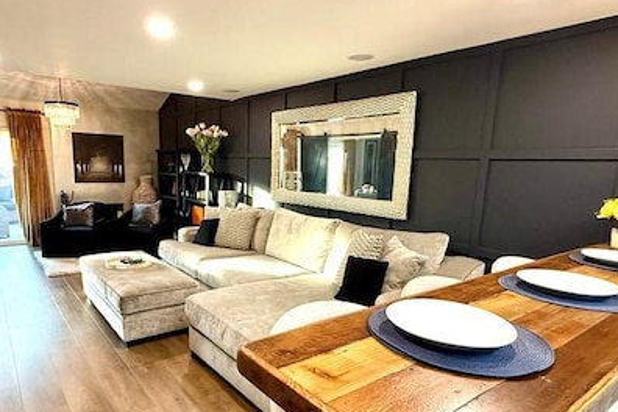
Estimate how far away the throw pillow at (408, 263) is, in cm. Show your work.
Edge pixels: (396, 235), (396, 289)
Actual size ≈ 36.1 cm
Size in the image = 289 - 235 = 54 px
Focal length ≈ 400 px
Distance from the camera = focal length × actual size / size in the image = 400 × 36.1 / 54 = 267.4 cm
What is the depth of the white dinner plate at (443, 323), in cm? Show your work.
Edge pixels: (385, 314), (517, 333)
Actual size ≈ 25.9 cm
Size in the image = √((517 - 385)² + (333 - 314)²) = 133 px
Distance from the camera = focal length × actual size / size in the image = 400 × 25.9 / 133 = 77.9 cm
